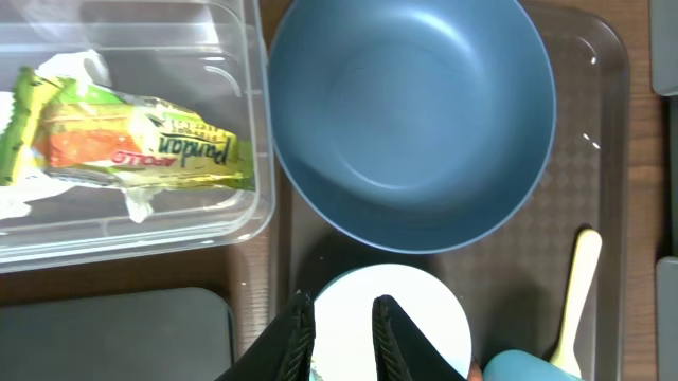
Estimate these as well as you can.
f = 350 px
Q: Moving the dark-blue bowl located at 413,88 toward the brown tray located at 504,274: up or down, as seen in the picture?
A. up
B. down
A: B.
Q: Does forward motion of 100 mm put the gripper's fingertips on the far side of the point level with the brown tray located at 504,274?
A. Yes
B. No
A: B.
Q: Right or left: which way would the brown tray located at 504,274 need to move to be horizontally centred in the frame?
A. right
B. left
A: B.
